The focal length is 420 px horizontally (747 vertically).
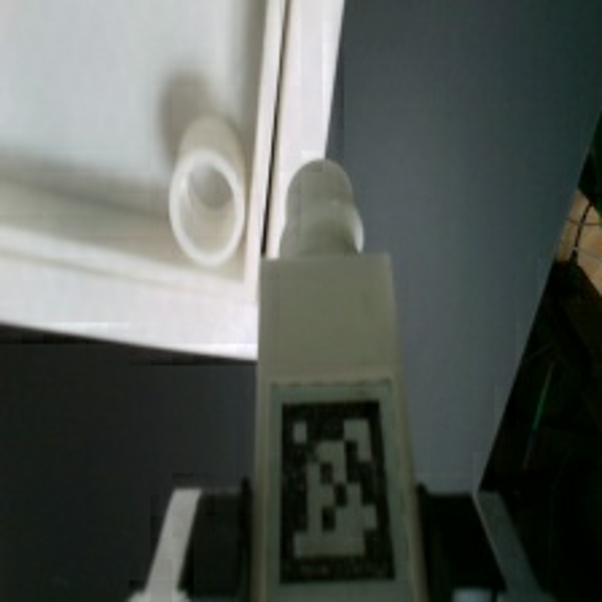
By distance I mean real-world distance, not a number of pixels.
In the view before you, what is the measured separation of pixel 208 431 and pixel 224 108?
0.12 meters

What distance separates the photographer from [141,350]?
243 mm

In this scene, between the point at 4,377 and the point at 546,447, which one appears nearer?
the point at 4,377

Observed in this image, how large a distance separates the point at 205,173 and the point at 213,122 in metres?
0.02

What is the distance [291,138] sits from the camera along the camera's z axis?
0.591 ft

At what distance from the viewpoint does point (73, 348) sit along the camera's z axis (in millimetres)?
238

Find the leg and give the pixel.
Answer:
(329, 337)

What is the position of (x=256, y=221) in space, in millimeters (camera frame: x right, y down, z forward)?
(-22, -19, 192)

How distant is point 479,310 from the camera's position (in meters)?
0.26

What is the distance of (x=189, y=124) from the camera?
0.663ft

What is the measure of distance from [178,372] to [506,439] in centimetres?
116.4

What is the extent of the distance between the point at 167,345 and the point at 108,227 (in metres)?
0.04

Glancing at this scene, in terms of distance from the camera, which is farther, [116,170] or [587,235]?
[587,235]

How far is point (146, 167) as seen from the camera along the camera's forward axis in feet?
0.68

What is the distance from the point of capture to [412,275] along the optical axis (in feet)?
0.80

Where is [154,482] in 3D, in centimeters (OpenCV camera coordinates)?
(-9.7, 6.7, 27.3)

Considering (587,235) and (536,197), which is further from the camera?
(587,235)

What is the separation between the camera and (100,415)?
0.832 ft
